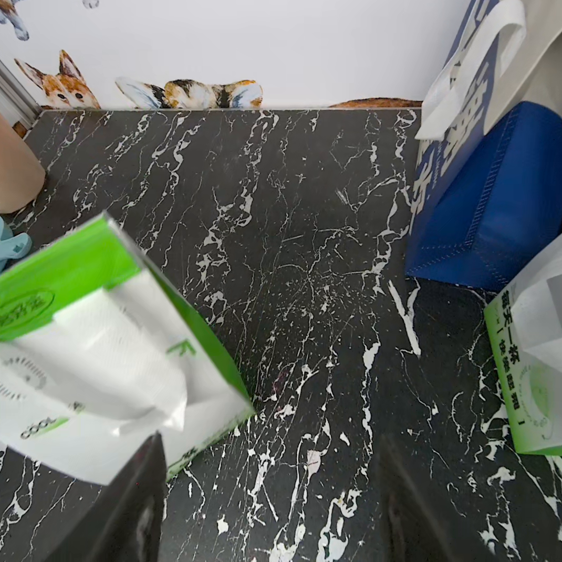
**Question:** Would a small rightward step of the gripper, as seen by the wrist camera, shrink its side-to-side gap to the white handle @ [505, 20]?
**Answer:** yes

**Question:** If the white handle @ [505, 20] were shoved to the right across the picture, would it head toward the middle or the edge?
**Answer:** the edge

